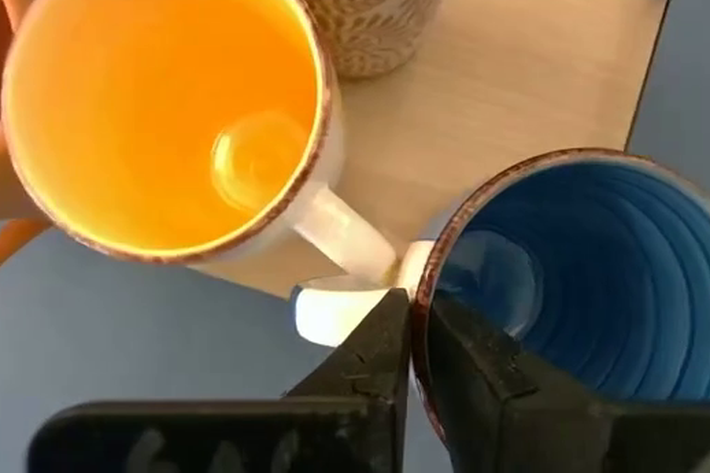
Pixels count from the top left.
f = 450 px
which way vertically in the image should the gripper go to back away from the handle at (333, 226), down or up?
down

quick one: does the mug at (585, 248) move right or left to get to the handle?
left

